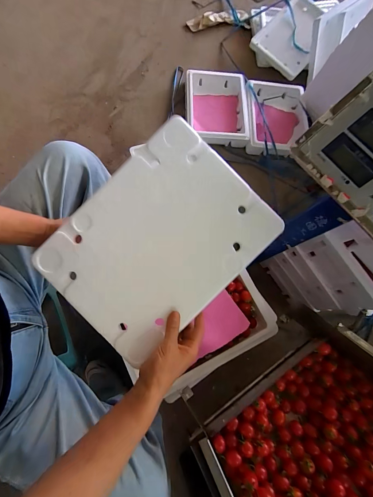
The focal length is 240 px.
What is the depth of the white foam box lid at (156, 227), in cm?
40.2
